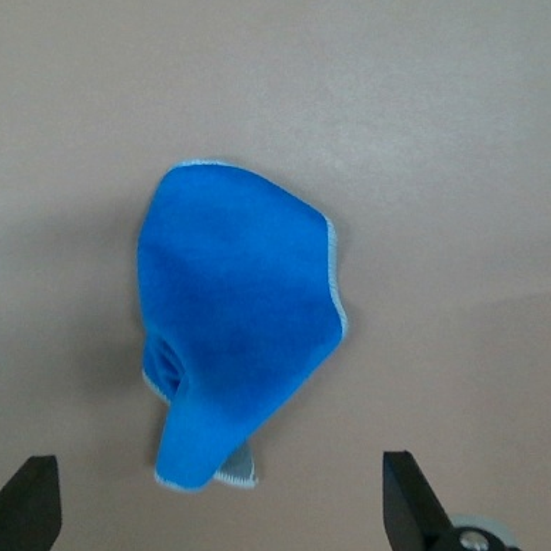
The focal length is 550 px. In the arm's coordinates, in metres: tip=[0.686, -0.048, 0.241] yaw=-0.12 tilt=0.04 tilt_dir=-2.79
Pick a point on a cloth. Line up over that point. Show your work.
Cloth: at (243, 311)
Going straight down, the gripper lands at: (251, 305)
Gap right in the picture ≈ -0.006 m
Gap up in the picture ≈ -0.004 m
Picture right, in the arm's axes = (cos(yaw), sin(yaw)) = (cos(-0.12), sin(-0.12)) = (0.993, -0.120)
Picture up, in the arm's axes = (-sin(yaw), cos(yaw)) = (0.120, 0.993)
Move = gap right * picture right + gap up * picture up = -0.006 * (0.993, -0.120) + (-0.004) * (0.120, 0.993) = (-0.006, -0.003) m
New position = tip + move = (0.686, -0.048) + (-0.006, -0.003) = (0.680, -0.051) m
Distance to move = sqrt((-0.006)^2 + (-0.003)^2) = 0.007 m
Lined up already (within 0.02 m)? 0.007 < 0.02, so yes
